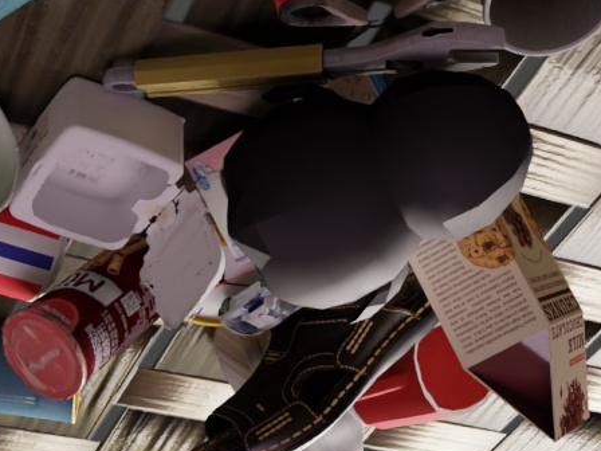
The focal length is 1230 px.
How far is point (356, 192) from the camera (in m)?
0.690
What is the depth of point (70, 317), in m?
0.858
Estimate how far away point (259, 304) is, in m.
0.924
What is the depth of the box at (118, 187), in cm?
85.4
